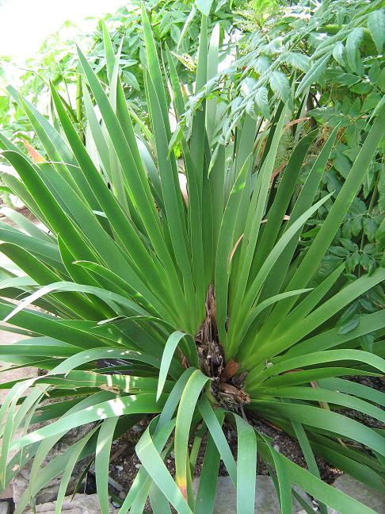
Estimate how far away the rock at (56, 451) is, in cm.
114.8
